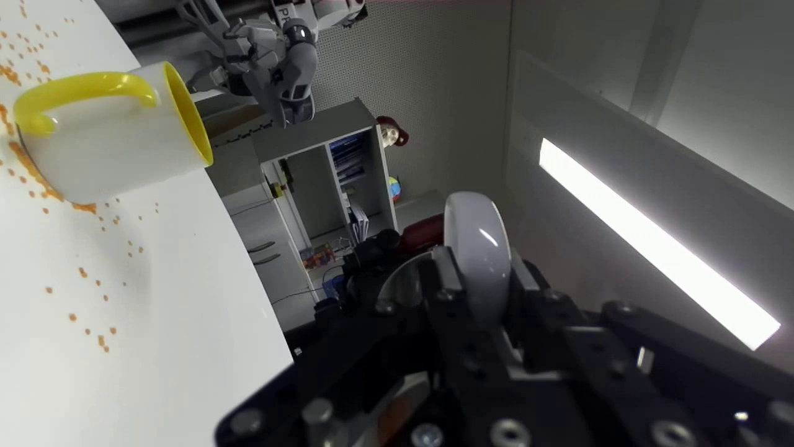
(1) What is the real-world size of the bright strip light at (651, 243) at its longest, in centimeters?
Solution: 142.4
